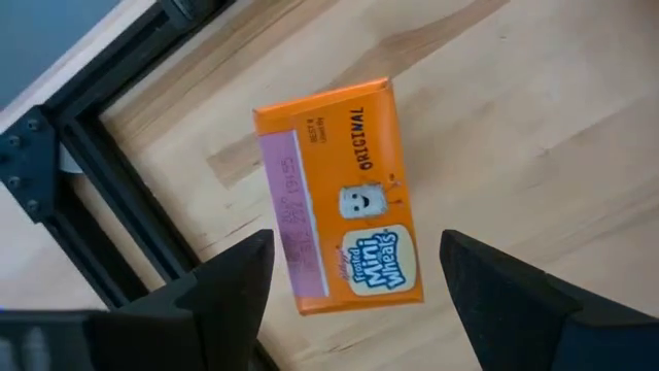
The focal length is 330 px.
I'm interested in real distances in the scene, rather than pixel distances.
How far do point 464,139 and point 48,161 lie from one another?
279 millimetres

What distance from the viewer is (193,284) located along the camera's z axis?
0.067 m

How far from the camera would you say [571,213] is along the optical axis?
210 mm

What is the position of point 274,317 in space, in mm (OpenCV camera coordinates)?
(-44, 98, 253)

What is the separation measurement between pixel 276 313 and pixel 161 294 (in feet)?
0.668

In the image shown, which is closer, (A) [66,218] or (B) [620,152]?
(B) [620,152]

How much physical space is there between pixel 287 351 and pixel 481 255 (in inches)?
8.51

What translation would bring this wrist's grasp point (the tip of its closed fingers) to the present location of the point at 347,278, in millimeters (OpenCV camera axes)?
(-5, 11, 2)

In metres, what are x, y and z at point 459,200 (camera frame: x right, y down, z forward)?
(0.084, 0.008, 0.218)

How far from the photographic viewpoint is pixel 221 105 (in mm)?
226

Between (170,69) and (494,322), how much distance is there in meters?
0.237

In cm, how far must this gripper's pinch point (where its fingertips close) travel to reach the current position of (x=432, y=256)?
13.5

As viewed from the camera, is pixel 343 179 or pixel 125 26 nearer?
pixel 343 179

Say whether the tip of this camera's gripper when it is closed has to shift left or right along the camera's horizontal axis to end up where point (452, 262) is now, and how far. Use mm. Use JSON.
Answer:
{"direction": "right", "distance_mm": 25}

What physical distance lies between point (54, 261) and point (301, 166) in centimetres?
25.6

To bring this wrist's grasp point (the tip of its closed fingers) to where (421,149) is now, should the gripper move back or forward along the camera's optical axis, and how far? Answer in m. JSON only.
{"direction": "forward", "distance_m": 0.105}

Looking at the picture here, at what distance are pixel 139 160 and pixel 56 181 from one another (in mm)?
56

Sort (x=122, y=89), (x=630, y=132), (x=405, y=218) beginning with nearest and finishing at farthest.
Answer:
(x=405, y=218) < (x=630, y=132) < (x=122, y=89)

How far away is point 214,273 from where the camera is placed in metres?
0.072

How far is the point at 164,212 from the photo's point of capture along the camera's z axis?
24.6cm

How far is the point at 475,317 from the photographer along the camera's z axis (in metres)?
0.086

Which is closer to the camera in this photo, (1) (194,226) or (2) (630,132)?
(2) (630,132)

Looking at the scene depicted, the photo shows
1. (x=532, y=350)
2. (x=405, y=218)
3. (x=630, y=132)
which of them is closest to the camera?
(x=532, y=350)

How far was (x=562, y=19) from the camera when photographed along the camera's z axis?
18.9 cm

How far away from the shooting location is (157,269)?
9.32 inches

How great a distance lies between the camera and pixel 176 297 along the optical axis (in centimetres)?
6.1

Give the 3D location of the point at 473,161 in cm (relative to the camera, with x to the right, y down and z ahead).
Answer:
(9.0, -1.7, 21.2)
